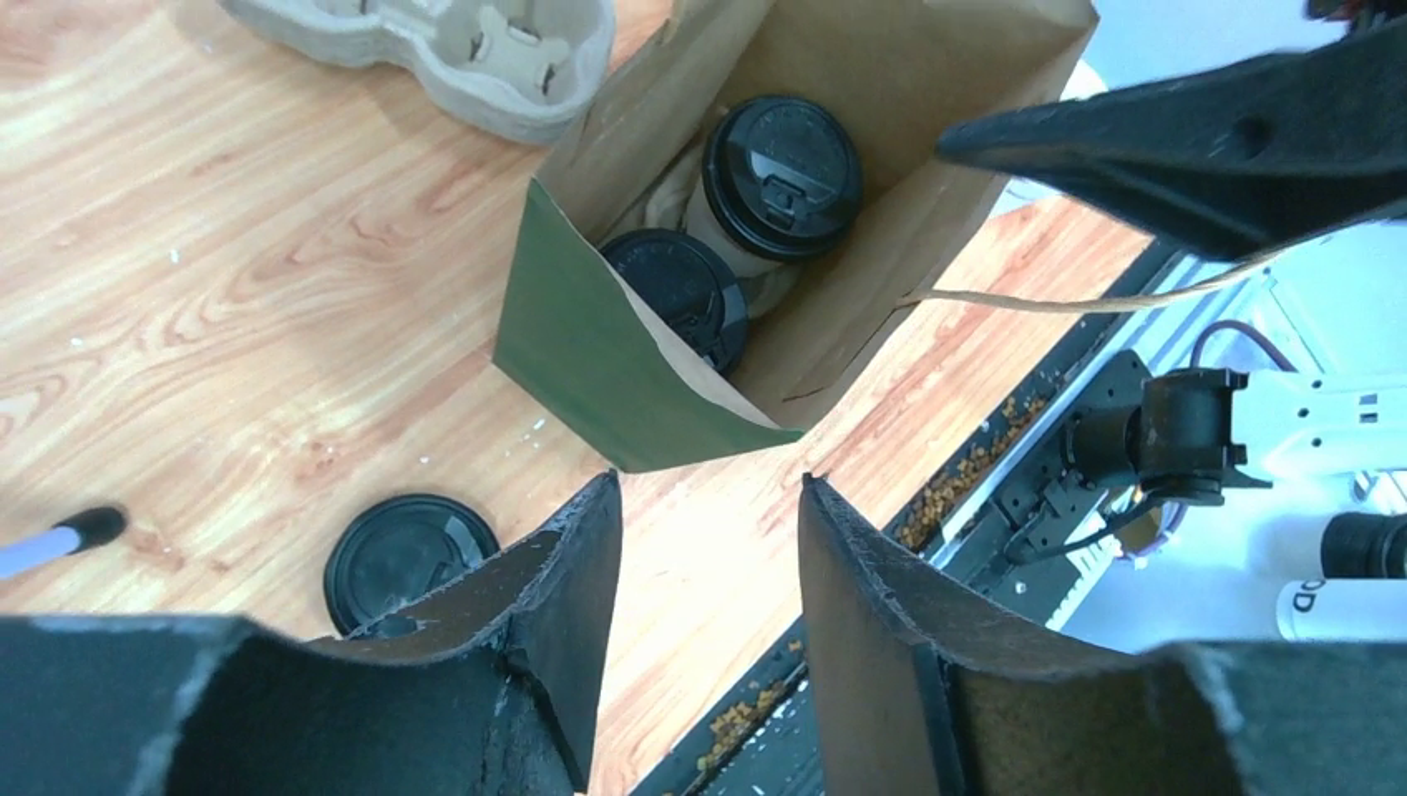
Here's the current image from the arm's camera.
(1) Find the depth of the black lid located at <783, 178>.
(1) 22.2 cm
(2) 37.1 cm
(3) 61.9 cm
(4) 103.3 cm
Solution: (2)
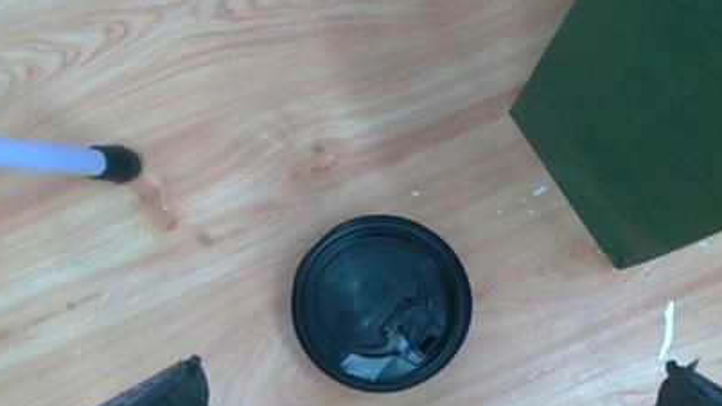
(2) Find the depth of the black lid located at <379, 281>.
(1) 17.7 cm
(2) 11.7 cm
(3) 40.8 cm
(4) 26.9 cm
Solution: (3)
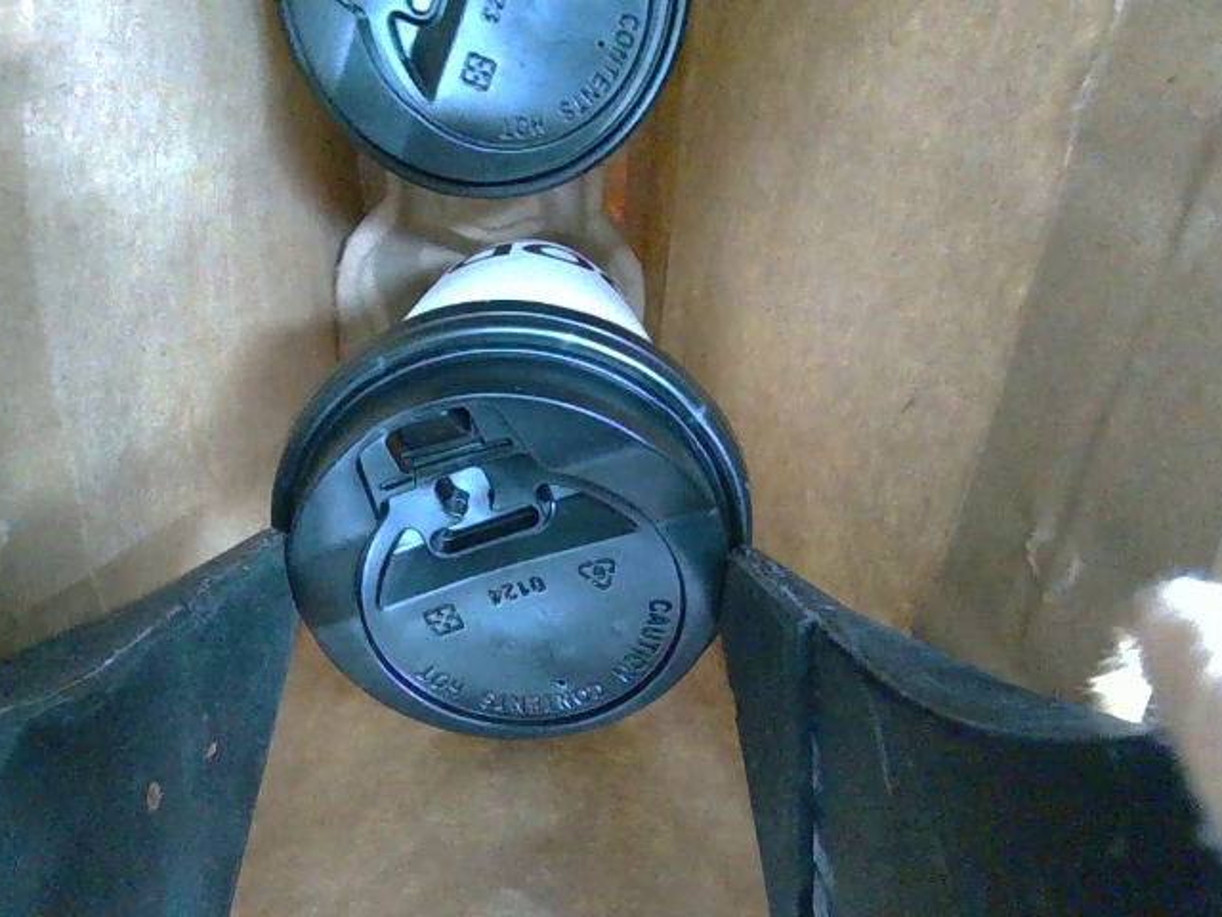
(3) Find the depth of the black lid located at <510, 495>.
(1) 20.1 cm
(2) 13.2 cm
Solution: (2)
